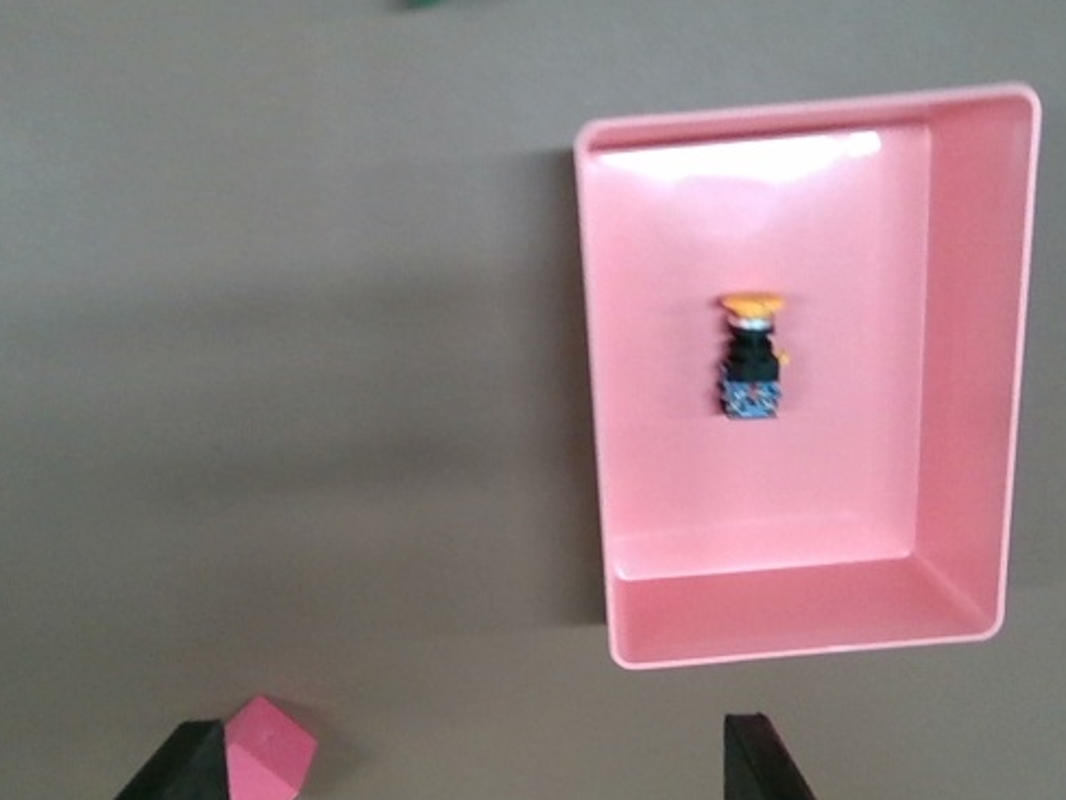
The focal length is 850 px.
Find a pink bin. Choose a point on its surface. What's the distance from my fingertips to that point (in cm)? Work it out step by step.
Where the fingertips would meet: pixel (477, 729), depth ≈ 16.4 cm
Pink bin: pixel (836, 526), depth ≈ 60.3 cm
Forward = object depth - fingertip depth = 60.3 - 16.4 = 43.9 cm
Right of the fingertips ≈ 22.8 cm
Down from the fingertips ≈ 1.5 cm
Total distance = sqrt(forward^2 + right^2 + down^2) = sqrt(43.9^2 + 22.8^2 + 1.5^2) = 49.5 cm
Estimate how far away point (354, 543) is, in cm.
60.5
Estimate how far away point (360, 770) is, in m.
0.658
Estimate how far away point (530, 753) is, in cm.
65.4
